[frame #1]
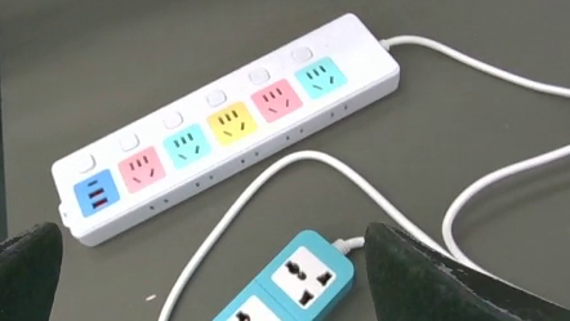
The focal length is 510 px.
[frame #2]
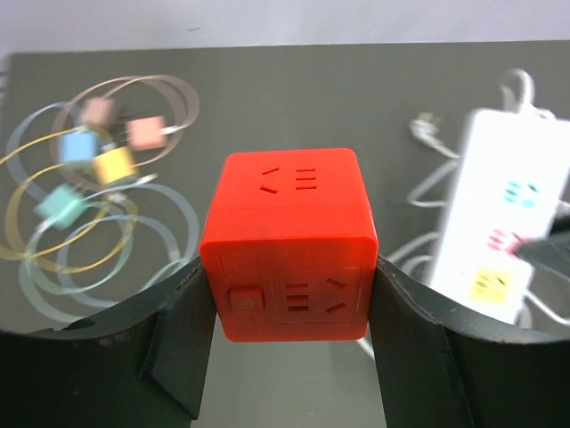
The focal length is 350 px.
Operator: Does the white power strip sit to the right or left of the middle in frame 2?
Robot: right
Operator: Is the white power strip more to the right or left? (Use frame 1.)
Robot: left
